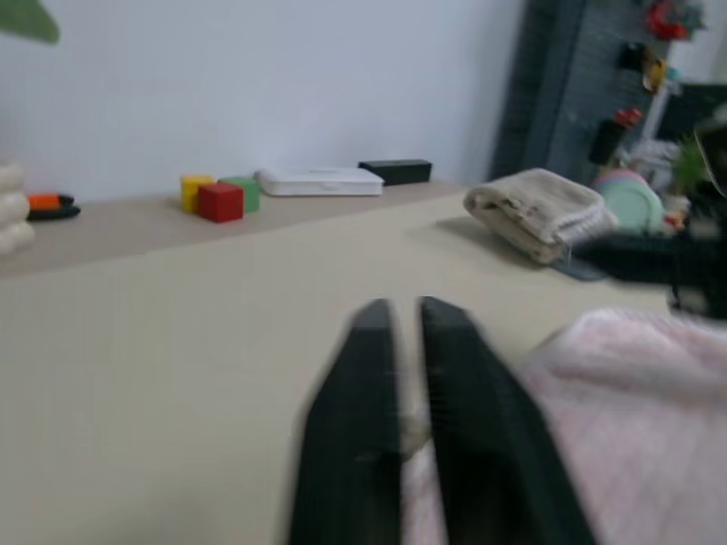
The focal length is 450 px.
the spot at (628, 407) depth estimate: 27.4 cm
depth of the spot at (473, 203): 59.8 cm
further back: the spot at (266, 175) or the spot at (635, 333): the spot at (266, 175)
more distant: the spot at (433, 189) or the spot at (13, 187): the spot at (433, 189)
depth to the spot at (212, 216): 54.8 cm
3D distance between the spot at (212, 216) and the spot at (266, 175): 17.6 cm
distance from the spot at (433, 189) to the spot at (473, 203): 27.1 cm
